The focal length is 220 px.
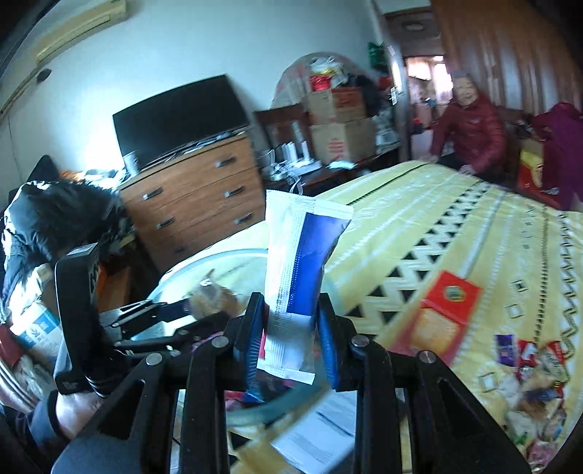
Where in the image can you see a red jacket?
(470, 135)

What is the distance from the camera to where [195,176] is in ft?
3.434

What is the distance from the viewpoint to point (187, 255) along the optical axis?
117.3 centimetres

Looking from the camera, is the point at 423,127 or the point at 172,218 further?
the point at 423,127

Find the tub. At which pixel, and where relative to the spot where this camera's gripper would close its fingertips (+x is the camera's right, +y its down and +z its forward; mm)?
(219, 259), offset (-148, -3, 314)

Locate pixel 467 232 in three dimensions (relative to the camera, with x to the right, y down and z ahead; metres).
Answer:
(0.537, -0.031, 0.521)

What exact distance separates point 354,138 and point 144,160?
1.374 m

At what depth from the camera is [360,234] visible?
612 millimetres

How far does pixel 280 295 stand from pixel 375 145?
6.099 feet

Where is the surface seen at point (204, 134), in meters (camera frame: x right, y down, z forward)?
(-0.502, -0.631, 1.127)

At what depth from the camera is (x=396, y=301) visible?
413 millimetres

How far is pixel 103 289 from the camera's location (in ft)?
2.511

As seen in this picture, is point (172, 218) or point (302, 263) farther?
point (172, 218)

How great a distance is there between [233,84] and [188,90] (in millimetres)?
333

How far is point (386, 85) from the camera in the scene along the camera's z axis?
1719 millimetres

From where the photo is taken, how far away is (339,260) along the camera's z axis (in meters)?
0.545

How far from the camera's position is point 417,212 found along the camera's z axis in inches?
25.65

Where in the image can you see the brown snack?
(215, 299)

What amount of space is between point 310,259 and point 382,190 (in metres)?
0.829

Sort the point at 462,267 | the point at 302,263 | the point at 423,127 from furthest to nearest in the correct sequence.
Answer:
the point at 423,127 → the point at 462,267 → the point at 302,263
